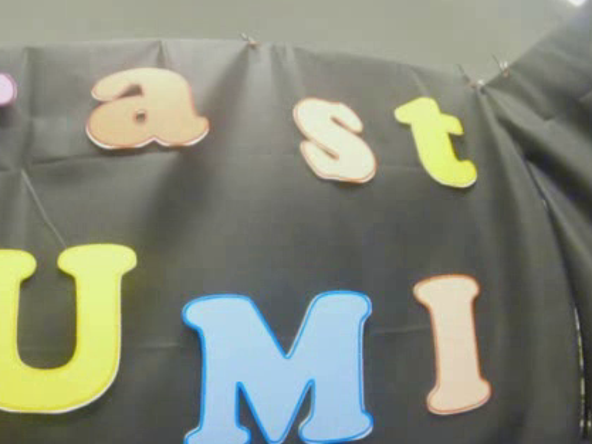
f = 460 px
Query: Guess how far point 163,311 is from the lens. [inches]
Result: 29 inches
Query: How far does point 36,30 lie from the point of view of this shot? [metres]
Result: 2.03 metres
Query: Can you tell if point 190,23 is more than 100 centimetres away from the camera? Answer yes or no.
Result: yes
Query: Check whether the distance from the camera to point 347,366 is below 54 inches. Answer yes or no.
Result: yes
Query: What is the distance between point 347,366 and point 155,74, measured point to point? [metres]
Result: 0.79 metres
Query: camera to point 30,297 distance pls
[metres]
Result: 0.66 metres
